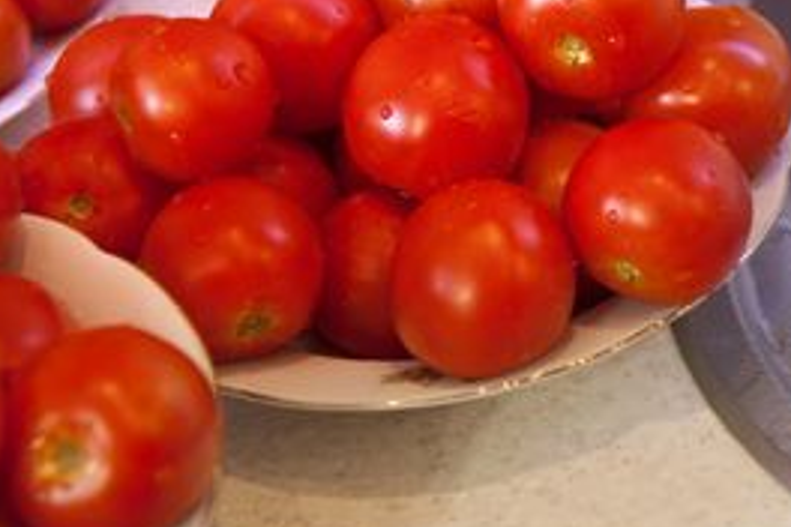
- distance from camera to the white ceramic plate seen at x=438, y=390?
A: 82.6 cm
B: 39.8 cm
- A
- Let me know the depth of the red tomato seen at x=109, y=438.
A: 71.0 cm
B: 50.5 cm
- A
